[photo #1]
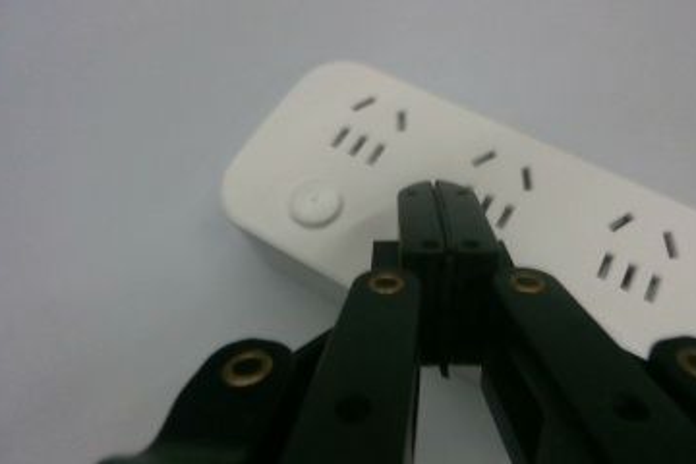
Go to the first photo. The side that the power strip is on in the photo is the right.
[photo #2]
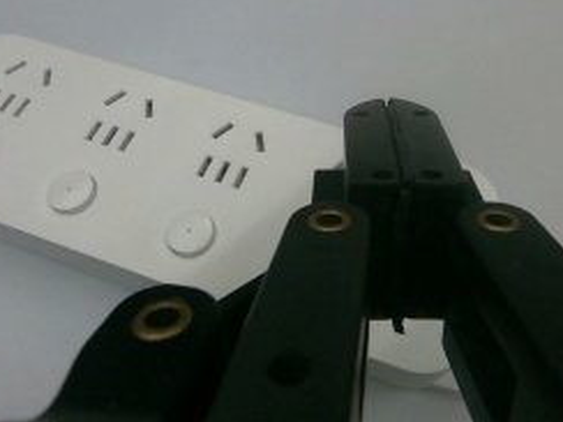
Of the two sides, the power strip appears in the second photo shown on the left.
